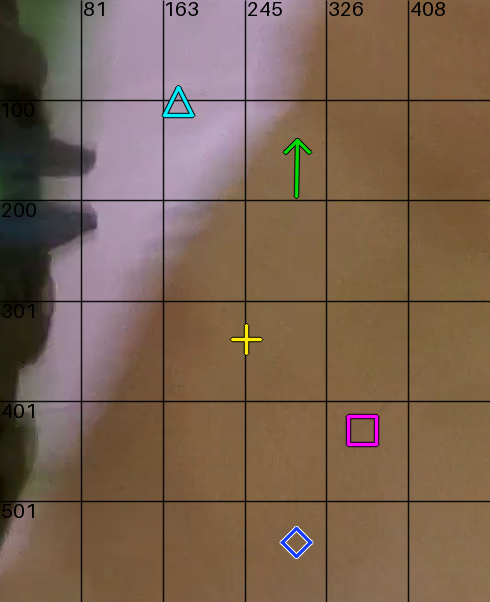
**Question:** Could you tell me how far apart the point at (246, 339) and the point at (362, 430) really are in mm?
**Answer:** My estimate is 62 millimetres.

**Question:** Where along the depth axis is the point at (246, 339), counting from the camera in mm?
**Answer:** Approximately 260 millimetres.

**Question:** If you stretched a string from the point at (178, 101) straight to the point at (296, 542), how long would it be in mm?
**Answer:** Close to 167 millimetres.

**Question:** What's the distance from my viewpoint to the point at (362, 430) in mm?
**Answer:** Estimated at 222 millimetres.

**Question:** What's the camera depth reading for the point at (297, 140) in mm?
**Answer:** I'd say 243 millimetres.

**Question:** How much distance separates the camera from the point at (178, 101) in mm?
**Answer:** 239 millimetres.

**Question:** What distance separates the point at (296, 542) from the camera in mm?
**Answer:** Its depth is about 238 millimetres.

